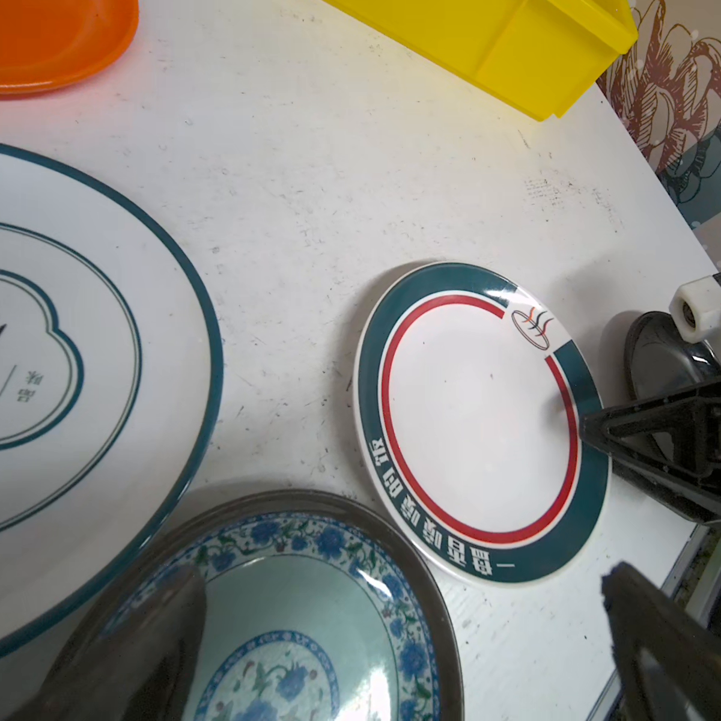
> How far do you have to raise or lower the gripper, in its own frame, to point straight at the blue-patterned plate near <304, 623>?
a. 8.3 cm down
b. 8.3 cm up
a.
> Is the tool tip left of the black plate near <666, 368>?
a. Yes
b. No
a.
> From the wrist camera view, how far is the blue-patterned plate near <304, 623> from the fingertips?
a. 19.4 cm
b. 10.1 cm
b.
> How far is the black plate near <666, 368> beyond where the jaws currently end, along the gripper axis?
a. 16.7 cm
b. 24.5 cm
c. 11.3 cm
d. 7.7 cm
b.
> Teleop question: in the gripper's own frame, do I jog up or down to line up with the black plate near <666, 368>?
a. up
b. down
b.
